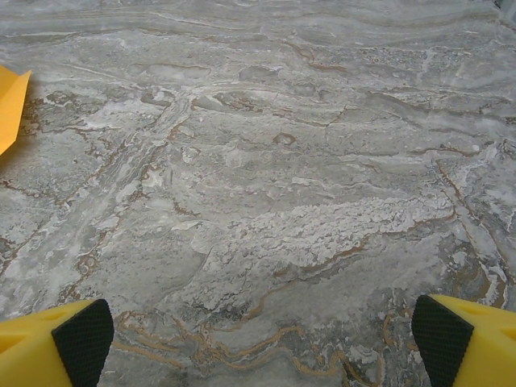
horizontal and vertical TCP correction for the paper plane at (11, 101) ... Left 18.4 centimeters, then up 3.6 centimeters
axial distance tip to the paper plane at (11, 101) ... 17.0 centimeters
